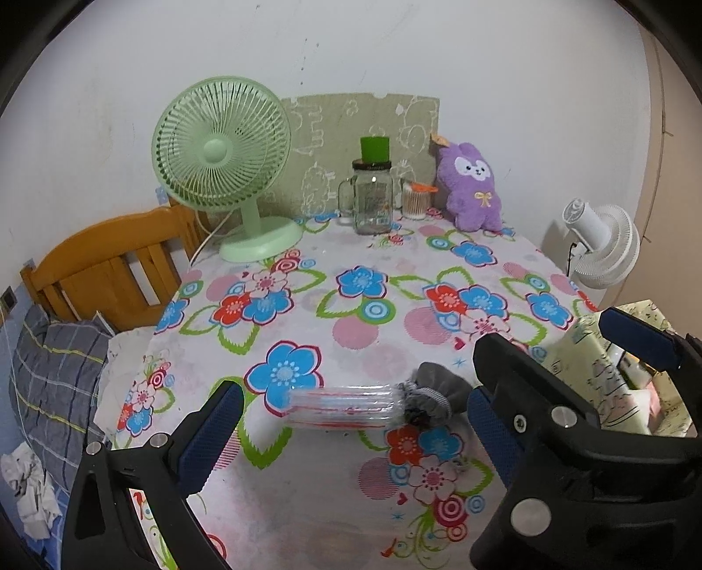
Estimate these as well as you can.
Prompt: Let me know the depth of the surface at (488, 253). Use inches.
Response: approx. 17.4 in

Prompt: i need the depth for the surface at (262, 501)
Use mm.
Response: approx. 167 mm

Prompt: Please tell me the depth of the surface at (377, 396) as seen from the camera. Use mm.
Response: approx. 225 mm

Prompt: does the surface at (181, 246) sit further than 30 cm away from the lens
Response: yes

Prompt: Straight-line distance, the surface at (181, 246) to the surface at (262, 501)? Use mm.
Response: approx. 628 mm

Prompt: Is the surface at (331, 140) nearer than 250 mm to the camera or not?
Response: no

